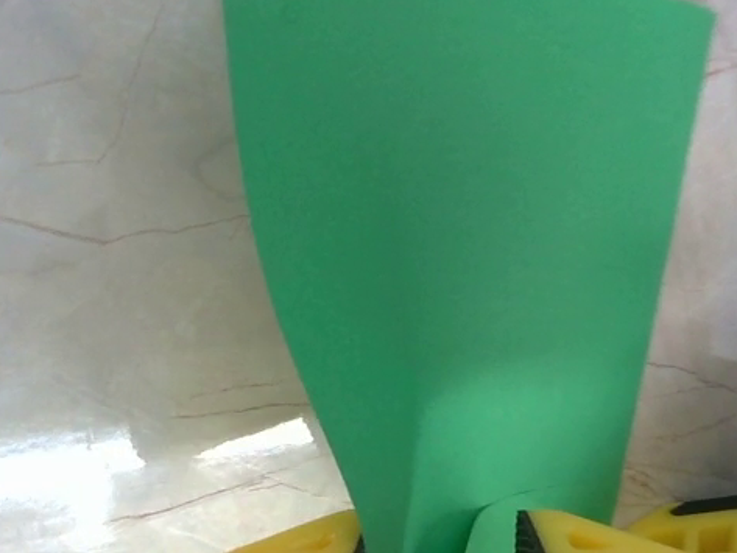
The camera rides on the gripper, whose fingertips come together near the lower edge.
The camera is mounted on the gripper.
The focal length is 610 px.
In the image from the wrist camera, what shift lines the gripper up on the green sheet at column 465, row 126, in cm? Leave out the unit. Positive means right and down.
0.3, -5.4
How far forward is the green sheet at column 465, row 126, measured from the fingertips along where the gripper points, in cm? Leave out the unit.
4.4
